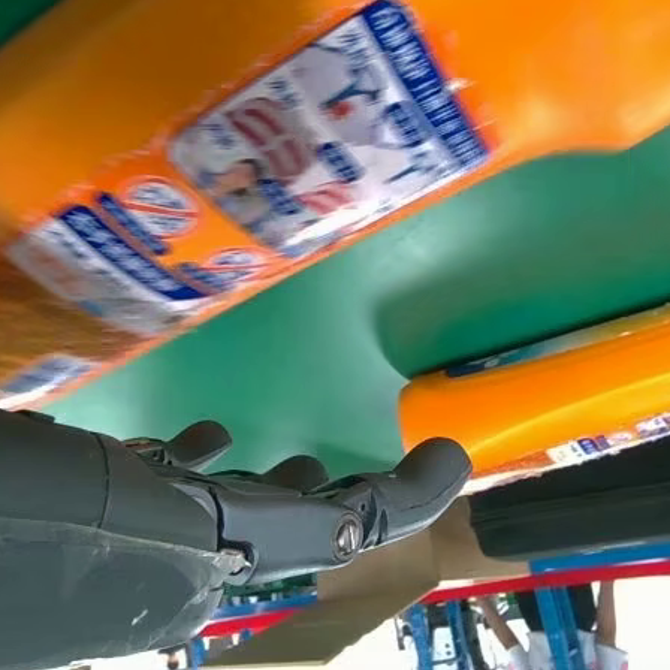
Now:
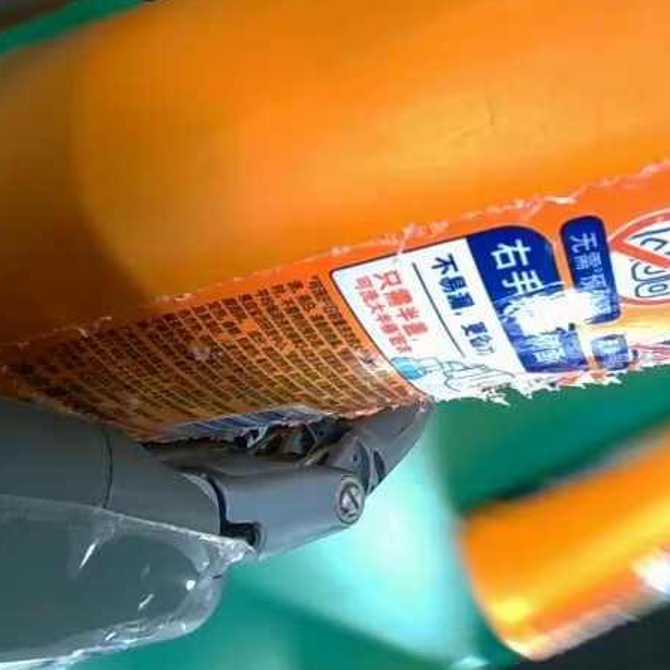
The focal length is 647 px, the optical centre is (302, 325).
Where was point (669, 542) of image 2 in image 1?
[579, 434]
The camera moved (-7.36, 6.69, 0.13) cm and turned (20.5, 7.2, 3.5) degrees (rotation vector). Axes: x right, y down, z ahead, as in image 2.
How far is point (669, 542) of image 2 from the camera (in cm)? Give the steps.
Same point in image 1: (579, 434)
Lens distortion: small
With the camera's turn undone = (579, 434) rotated by (-20.5, -7.2, -3.5) degrees = (529, 670)
Shift in x = 529 - 669 = -140 px
Pixels from centre = 529 - 302 = 227 px
Depth = (focal length · move right - pixels from centre · move ahead) / shift = (647 · (-7.36) - 227 · 0.13) / (-140) = (-4761.92 - 29.51) / (-140) = -4791.43 / (-140) = 34.2 cm
